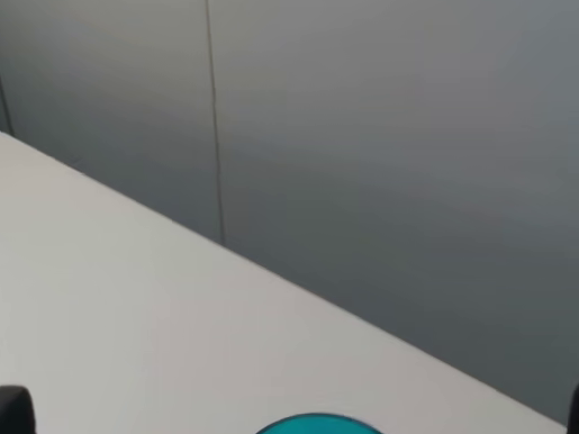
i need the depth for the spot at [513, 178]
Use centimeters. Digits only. 46.1
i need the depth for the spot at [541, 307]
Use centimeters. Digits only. 50.0
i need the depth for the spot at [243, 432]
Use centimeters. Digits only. 35.9
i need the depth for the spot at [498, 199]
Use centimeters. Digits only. 47.6
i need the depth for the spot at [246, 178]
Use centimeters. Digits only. 63.1
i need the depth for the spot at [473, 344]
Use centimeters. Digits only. 56.0
